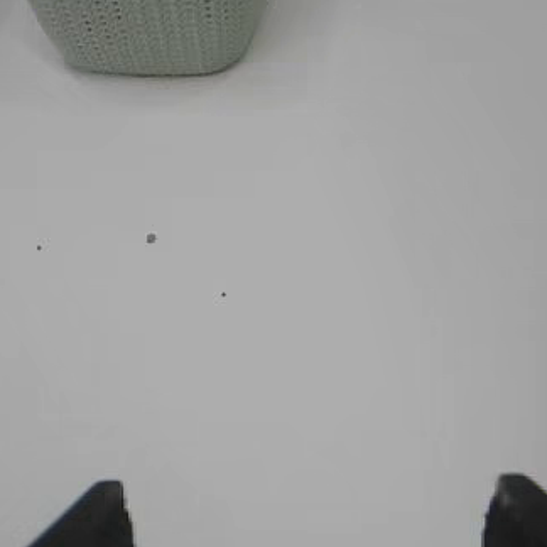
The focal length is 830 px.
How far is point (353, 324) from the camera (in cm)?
41.5
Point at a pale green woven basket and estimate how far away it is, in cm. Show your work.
Pixel: (132, 14)
Opposite edges: (37, 15), (260, 15)
Size in pixels = 260 - 37 = 223 px
Actual size ≈ 13.6 cm
Depth = focal length · actual size / size in pixels = 830 · 13.6 / 223 = 50.6 cm
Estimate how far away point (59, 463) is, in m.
0.37
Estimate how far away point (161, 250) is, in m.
0.45
